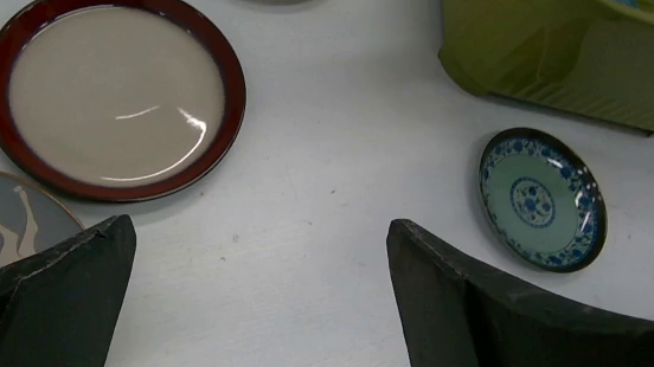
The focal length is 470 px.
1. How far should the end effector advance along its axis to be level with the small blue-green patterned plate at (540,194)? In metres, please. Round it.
0.20 m.
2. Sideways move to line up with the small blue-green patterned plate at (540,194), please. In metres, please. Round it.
Right by 0.27 m.
